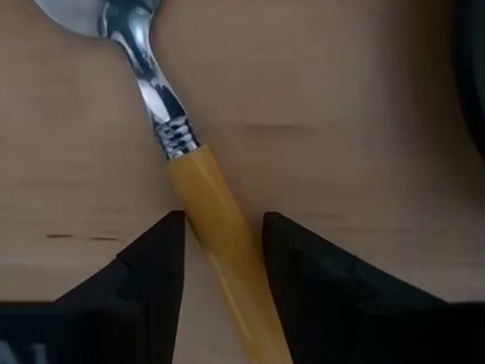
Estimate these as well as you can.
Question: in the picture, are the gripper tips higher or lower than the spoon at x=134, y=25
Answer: Lower.

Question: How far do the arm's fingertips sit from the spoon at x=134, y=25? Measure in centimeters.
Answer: Approx. 7 centimeters.

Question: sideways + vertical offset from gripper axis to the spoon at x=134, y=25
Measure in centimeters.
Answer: 3 centimeters to the left and 6 centimeters up.

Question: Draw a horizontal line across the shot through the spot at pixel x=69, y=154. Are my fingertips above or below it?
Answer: Below.

